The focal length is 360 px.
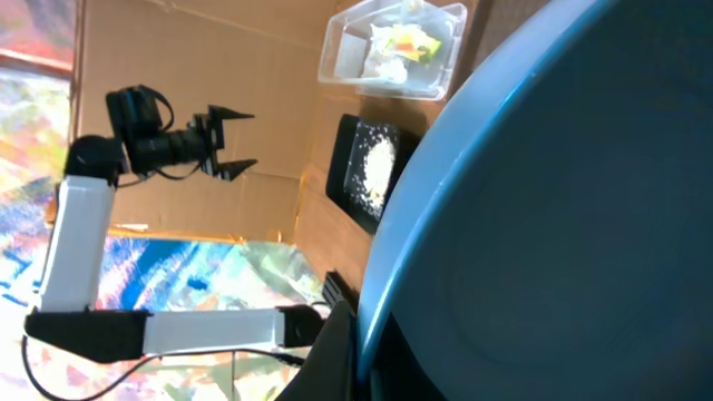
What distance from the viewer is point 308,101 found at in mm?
1101

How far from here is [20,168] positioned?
3.040 feet

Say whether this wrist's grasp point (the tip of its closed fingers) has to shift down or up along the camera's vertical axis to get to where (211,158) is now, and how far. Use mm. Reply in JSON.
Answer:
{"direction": "up", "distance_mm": 106}

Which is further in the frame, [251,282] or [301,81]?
[251,282]

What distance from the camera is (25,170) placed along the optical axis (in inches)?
36.65

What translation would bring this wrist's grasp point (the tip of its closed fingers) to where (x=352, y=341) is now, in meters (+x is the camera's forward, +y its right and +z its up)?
(-0.020, 0.000, 0.005)

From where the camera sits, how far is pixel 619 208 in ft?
0.444

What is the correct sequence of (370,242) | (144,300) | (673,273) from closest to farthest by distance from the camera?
1. (673,273)
2. (370,242)
3. (144,300)

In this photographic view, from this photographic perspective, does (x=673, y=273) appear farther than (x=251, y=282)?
No

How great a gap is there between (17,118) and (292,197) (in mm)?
732

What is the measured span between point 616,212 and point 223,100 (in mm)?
1032

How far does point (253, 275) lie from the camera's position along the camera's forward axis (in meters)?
1.240

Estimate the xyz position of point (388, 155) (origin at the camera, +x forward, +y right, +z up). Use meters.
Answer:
(0.659, 0.064, 0.079)

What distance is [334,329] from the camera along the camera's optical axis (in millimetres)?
76

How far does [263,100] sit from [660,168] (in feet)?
3.390

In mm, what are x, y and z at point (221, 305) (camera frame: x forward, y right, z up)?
(1217, -446, -361)

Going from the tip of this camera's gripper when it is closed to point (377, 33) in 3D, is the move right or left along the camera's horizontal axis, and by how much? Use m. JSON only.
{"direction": "right", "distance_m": 0.046}

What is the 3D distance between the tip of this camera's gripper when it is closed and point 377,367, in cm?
3.1

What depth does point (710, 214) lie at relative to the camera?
0.138 m

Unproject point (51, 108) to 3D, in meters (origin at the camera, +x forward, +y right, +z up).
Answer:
(0.924, -0.779, 0.233)

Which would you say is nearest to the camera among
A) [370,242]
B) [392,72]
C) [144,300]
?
[392,72]

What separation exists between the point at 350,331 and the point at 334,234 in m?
0.795

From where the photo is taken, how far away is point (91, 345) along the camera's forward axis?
466 millimetres

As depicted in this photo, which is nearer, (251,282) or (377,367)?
(377,367)

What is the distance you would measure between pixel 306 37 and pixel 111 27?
48.9 cm

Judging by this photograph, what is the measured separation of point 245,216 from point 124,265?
0.382 m

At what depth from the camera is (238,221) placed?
1143mm
